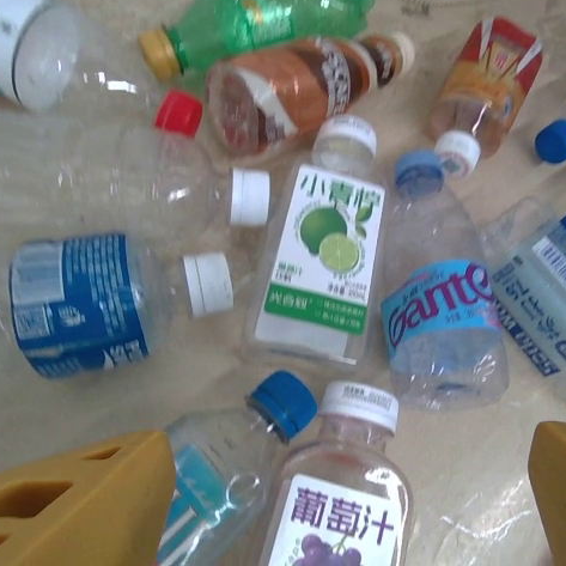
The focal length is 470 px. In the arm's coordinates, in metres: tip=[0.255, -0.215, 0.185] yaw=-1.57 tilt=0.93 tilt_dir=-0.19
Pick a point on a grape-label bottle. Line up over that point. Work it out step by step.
Grape-label bottle: pixel (339, 518)
Going straight down, the gripper lands at: (276, 474)
Offset right in the picture ≈ 0.028 m
Offset up in the picture ≈ -0.017 m
Picture right, in the arm's axes = (cos(yaw), sin(yaw)) = (cos(-1.57), sin(-1.57)) = (0.001, -1.000)
Picture up, in the arm's axes = (-sin(yaw), cos(yaw)) = (1.000, 0.001)
Move = offset right · picture right + offset up · picture up = 0.028 · (0.001, -1.000) + (-0.017) · (1.000, 0.001) = (-0.017, -0.028) m
Target = tip + move = (0.255, -0.215) + (-0.017, -0.028) = (0.238, -0.243) m
Length of the move = √((-0.017)² + (-0.028)²) = 0.033 m
Lined up to begin with (within 0.02 m)? 0.033 ≥ 0.02, so no
